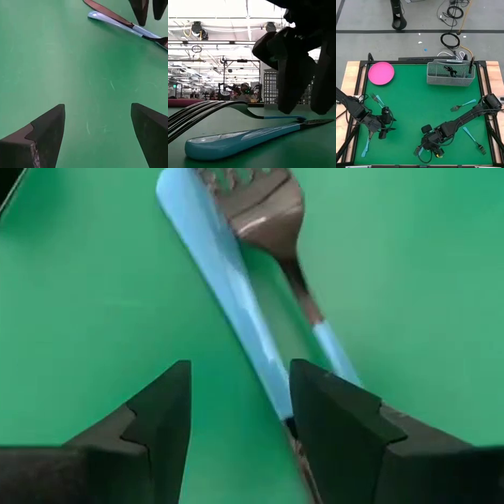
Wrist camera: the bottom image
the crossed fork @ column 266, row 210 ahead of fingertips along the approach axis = 22 millimetres
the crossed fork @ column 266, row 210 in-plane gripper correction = 8 millimetres to the right, then 47 millimetres up
